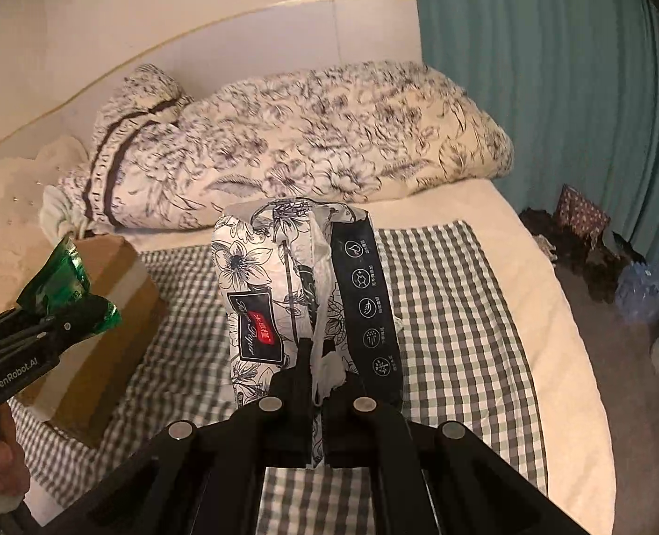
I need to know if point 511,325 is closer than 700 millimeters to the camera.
yes
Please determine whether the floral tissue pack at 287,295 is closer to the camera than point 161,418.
yes
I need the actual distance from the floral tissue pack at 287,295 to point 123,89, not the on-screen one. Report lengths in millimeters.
The distance is about 1154 millimeters.
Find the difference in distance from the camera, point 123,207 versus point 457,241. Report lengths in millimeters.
Something like 111 millimeters.
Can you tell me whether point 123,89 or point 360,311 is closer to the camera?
Point 360,311 is nearer.
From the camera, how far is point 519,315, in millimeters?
The camera is 318 millimeters from point 519,315.
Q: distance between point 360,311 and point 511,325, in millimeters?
~269 millimeters
